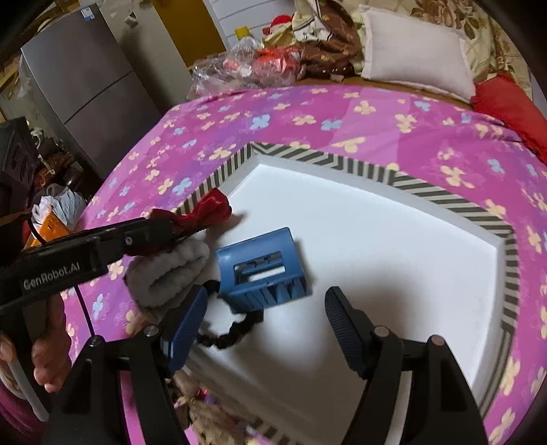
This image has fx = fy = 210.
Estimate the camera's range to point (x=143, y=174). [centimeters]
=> roughly 42.0 centimeters
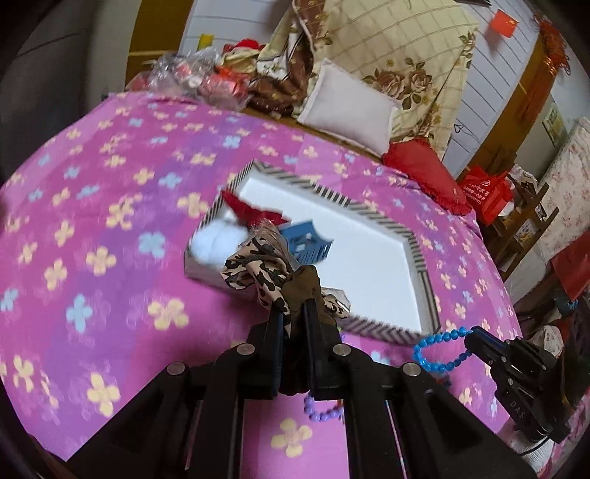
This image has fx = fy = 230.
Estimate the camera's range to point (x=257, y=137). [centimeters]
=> roughly 50.3 centimeters
